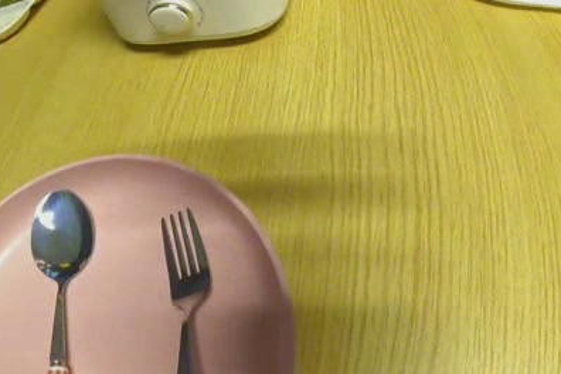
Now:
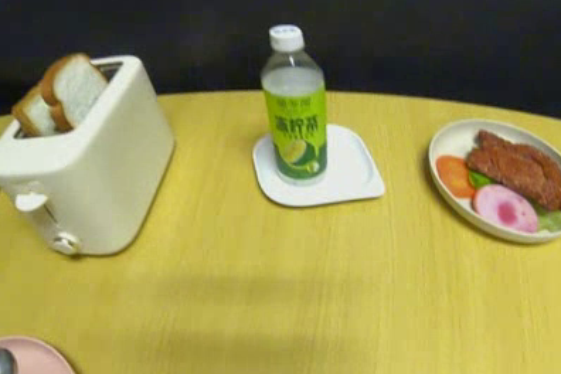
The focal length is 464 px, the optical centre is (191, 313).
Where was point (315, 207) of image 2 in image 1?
[526, 8]
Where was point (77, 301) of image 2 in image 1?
[195, 101]
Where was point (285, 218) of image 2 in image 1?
[495, 13]
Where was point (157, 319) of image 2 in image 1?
[368, 121]
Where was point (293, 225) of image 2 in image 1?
[512, 22]
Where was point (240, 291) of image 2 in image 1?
[487, 86]
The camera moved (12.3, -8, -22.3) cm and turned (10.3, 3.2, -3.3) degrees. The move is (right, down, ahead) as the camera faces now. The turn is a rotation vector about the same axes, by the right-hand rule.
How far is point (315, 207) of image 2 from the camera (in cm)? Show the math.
Same point in image 1: (526, 8)
Lens distortion: too large to triangulate
Depth by eye ~ 48.5 cm
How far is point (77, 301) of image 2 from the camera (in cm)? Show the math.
Same point in image 1: (195, 101)
Lens distortion: too large to triangulate
Depth by eye ~ 50.3 cm
